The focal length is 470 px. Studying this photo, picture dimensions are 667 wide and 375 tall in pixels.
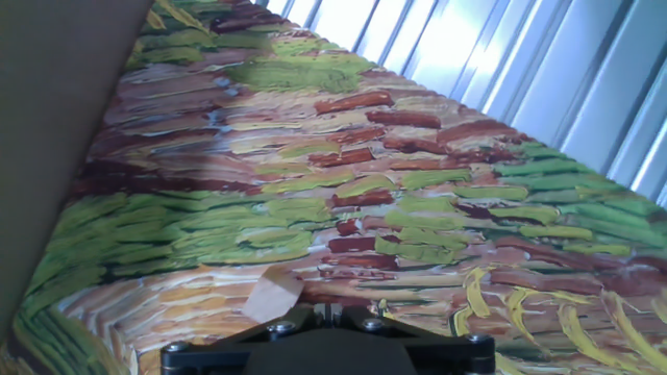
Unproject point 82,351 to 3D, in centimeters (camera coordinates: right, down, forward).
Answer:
(-19.9, 13.2, 37.1)

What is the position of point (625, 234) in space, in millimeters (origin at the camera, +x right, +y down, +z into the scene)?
(208, 37, 339)

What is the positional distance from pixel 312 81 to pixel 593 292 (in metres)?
0.257

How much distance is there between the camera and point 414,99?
345 mm

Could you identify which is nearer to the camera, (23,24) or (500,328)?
(23,24)

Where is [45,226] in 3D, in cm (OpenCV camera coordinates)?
(-22.5, 3.4, 36.5)

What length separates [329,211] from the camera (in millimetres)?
353

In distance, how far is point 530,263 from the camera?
0.345 m

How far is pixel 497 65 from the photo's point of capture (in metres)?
0.341

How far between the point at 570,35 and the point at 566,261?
0.162 meters

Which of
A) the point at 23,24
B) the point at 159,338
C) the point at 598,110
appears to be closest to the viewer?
the point at 23,24

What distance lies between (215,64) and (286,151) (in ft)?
0.276

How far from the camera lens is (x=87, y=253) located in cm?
36.4

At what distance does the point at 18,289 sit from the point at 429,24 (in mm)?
373

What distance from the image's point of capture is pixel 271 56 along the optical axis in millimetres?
350

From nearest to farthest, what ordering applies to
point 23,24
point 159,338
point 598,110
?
point 23,24 < point 598,110 < point 159,338

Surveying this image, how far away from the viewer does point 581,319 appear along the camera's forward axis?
34.5cm

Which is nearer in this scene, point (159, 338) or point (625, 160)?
point (625, 160)

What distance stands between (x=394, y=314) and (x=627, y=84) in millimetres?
235

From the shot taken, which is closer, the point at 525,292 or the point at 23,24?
the point at 23,24

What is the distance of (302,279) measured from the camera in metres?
0.358

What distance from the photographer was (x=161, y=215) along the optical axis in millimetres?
362

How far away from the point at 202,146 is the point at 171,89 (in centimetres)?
4.8
